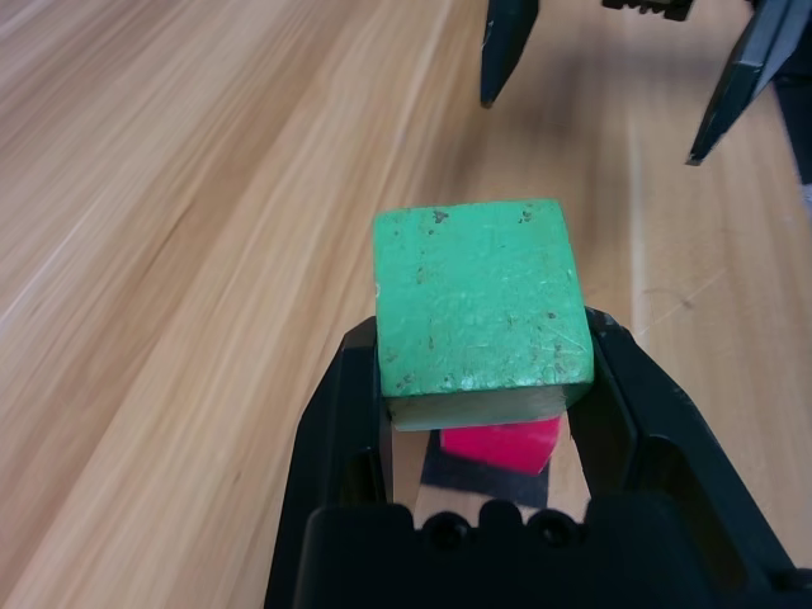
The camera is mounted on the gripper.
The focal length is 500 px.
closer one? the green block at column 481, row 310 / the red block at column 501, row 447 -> green block
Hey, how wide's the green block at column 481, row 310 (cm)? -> 3.9
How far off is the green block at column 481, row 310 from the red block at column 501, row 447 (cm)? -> 10.2
